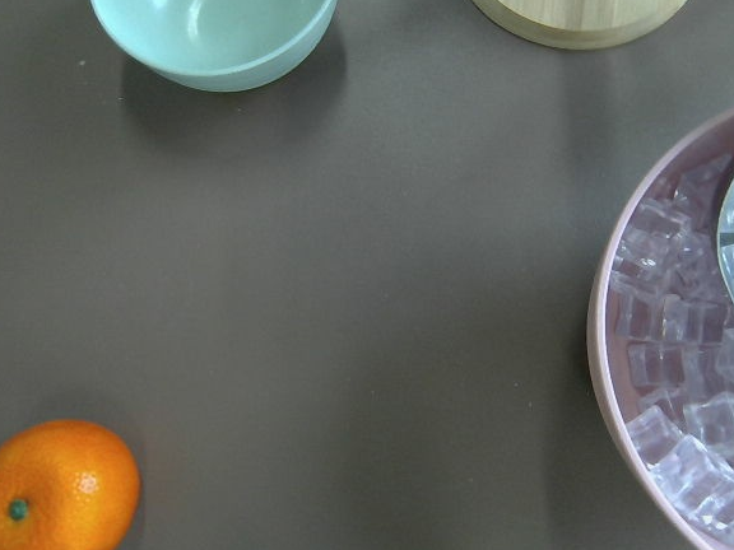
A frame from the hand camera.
[request] How far into the scene is the orange @ column 54, row 498, counting from the camera in m?
[reply] 0.27
[request] Determine the additional camera distance of the spot at column 288, row 208 over the spot at column 630, row 461. Measure in m.
[reply] 0.13
[request] What's the distance between the orange @ column 54, row 498 and the spot at column 186, row 182 in m?
[reply] 0.18
[request] What's the distance from my viewpoint to the spot at column 581, row 404 in m?
[reply] 0.31
[request] Which of the spot at column 186, row 182 and the spot at column 715, row 425 is at the front, depth-wise?
[reply] spot at column 715, row 425
[request] what's the real distance the spot at column 698, row 98 to the spot at column 581, row 404
Measure in m.
[reply] 0.19
[request] Based on this photo, what's the distance between the spot at column 630, row 461 and the spot at column 319, row 52 in m?
[reply] 0.28
[request] Any idea how far the spot at column 288, row 208 is from the spot at column 715, row 425 in m?
[reply] 0.24
